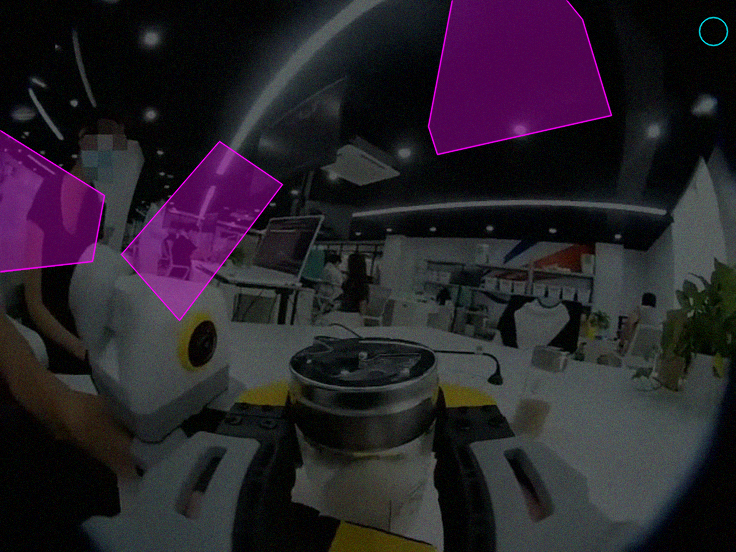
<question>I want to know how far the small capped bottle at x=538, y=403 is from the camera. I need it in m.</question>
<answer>0.22</answer>
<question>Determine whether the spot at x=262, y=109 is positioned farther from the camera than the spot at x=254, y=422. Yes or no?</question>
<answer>Yes.</answer>
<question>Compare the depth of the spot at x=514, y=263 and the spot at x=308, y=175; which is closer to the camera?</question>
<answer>spot at x=308, y=175</answer>
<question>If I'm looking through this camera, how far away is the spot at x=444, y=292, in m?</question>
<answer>5.54</answer>
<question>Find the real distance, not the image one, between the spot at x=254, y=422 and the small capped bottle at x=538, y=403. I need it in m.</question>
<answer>0.32</answer>
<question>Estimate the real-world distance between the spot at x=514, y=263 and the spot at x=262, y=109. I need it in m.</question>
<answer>5.38</answer>
